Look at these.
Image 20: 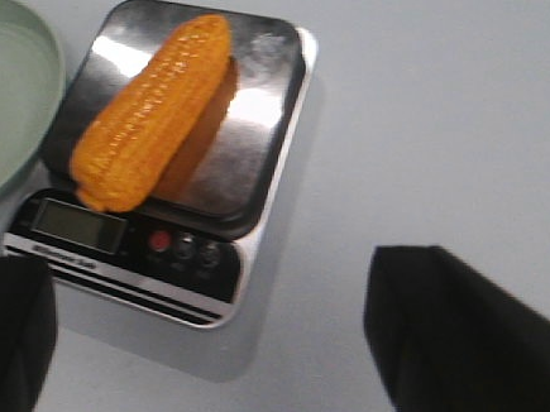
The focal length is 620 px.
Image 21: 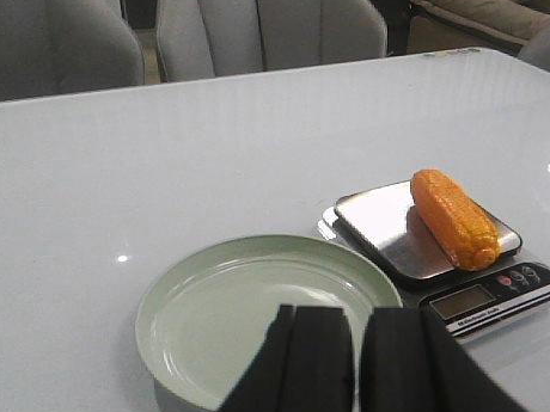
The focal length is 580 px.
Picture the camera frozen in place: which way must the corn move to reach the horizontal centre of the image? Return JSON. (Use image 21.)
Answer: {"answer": "left"}
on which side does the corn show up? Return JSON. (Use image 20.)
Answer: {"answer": "left"}
